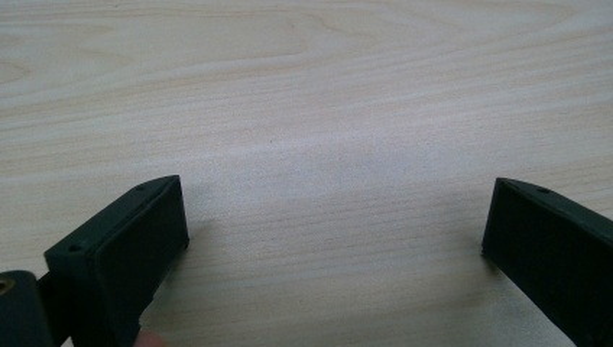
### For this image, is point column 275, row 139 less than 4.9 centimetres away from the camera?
no

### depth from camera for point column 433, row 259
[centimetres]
about 9.7 centimetres

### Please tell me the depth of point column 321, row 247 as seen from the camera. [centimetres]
about 9.8 centimetres

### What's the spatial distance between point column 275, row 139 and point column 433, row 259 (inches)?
about 2.6 inches

